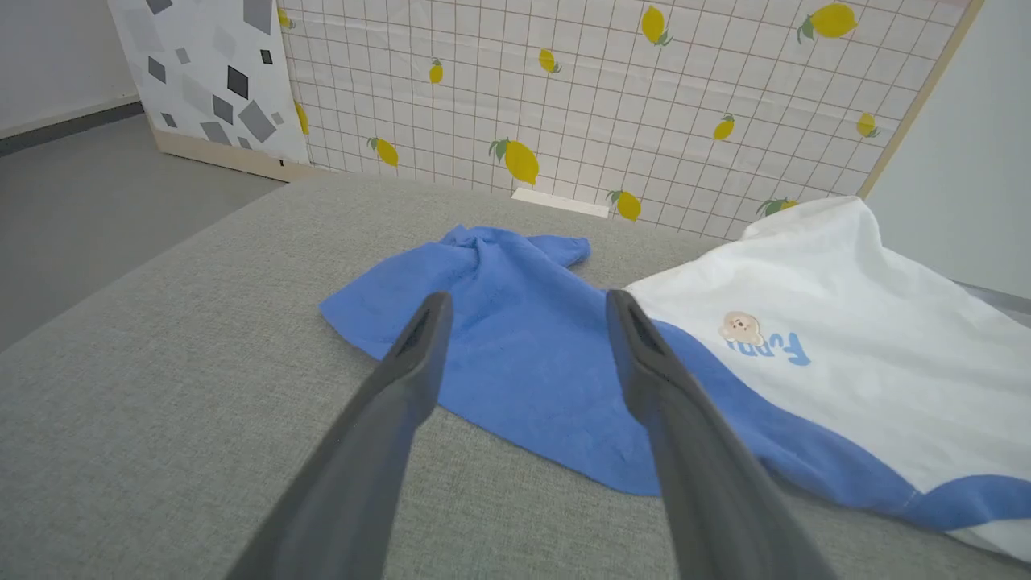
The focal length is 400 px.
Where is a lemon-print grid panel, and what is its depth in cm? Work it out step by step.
Pixel: (644, 105)
Endpoints: (307, 119), (902, 119)
Apparent span = 902 - 307 = 595 px
Physical span: about 125.3 cm
Distance = focal length * physical span / apparent span = 400 * 125.3 / 595 = 84.2 cm
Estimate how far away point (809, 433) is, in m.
0.189
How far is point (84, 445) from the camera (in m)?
0.168
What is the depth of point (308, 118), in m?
0.988
